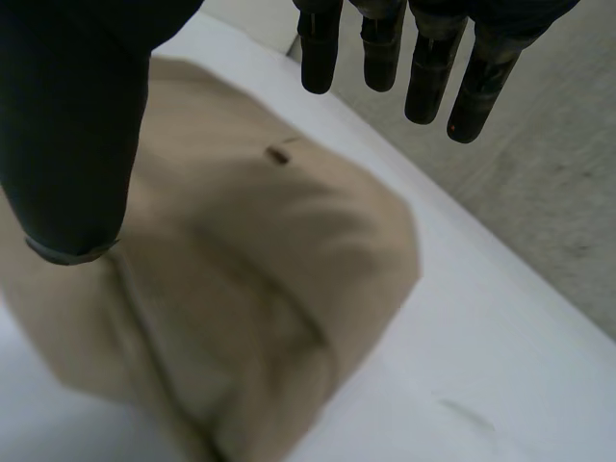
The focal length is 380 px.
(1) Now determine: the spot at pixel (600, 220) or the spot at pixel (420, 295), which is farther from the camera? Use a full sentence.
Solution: Of the spot at pixel (600, 220) and the spot at pixel (420, 295), the more distant from the viewpoint is the spot at pixel (600, 220).
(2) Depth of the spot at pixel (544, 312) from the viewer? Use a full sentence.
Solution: From the lens, the spot at pixel (544, 312) is about 502 mm away.
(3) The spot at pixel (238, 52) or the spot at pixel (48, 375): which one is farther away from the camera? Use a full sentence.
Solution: As for the spot at pixel (238, 52) and the spot at pixel (48, 375), the farther away is the spot at pixel (238, 52).
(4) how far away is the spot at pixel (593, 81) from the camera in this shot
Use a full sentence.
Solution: The spot at pixel (593, 81) sits 591 mm from the camera.
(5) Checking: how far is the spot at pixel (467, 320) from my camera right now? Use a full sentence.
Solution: From the lens, the spot at pixel (467, 320) is about 348 mm away.
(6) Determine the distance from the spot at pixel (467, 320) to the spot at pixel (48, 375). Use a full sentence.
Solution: The spot at pixel (467, 320) and the spot at pixel (48, 375) sit about 324 mm from each other.
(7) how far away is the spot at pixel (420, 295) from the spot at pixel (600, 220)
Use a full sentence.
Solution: The direct distance between the spot at pixel (600, 220) and the spot at pixel (420, 295) works out to 454 mm.
